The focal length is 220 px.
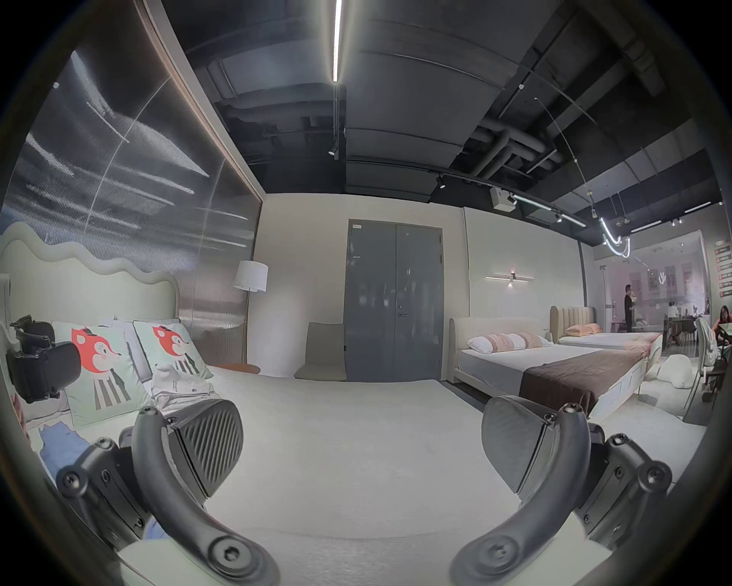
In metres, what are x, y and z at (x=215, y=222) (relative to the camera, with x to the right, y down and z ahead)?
(-1.578, -0.751, 1.843)

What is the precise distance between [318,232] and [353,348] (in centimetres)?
172.1

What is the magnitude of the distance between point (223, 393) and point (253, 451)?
522 millimetres

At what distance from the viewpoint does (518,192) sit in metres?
2.418

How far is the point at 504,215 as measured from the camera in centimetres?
335.1

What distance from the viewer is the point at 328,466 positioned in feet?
1.552

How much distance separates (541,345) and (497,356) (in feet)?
3.715

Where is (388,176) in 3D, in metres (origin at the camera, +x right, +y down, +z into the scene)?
(0.305, -1.594, 2.643)

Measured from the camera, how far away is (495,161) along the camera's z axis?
2694 mm

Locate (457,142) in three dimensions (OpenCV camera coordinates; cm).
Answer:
(98.6, -163.6, 182.6)

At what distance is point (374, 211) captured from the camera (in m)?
3.103

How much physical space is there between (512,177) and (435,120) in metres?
2.932

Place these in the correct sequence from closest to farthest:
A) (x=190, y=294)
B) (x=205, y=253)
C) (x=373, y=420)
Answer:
1. (x=373, y=420)
2. (x=190, y=294)
3. (x=205, y=253)

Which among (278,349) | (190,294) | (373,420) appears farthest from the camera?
(278,349)

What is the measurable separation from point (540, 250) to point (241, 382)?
16.113 ft

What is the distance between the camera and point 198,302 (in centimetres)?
165.1

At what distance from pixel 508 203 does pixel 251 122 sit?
14.846 feet

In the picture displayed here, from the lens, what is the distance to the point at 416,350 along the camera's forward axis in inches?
116.21

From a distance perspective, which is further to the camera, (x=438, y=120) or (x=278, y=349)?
(x=278, y=349)

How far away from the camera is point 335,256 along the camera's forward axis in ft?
9.791

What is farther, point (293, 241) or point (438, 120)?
point (293, 241)

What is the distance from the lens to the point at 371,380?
2852 millimetres

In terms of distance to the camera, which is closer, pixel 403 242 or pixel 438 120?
pixel 438 120
